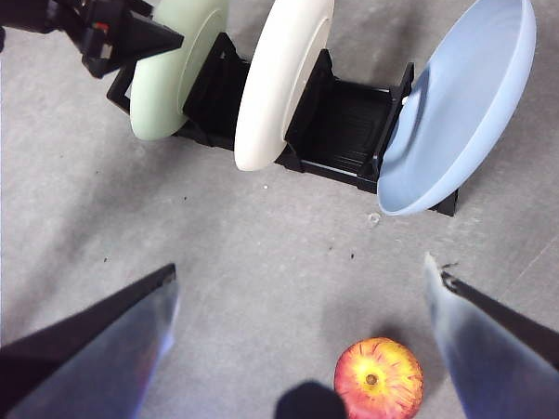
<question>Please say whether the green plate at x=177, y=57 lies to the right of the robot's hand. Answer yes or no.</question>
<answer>No</answer>
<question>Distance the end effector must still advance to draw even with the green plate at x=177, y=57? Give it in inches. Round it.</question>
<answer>Along the gripper's pointing direction, the green plate at x=177, y=57 lies ahead of the fingertips by 12 in.</answer>
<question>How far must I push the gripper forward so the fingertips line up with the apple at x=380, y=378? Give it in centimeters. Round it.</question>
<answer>Projected onto the approach axis, the distance from the fingertips to the apple at x=380, y=378 comes to 14 cm.</answer>
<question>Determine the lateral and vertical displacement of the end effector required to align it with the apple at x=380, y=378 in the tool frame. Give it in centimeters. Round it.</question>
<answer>Aligning the claw with the apple at x=380, y=378 in the gripper's frame takes 6 cm right and 18 cm down.</answer>
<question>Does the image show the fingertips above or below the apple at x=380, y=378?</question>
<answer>In the image, the fingertips are above the apple at x=380, y=378.</answer>
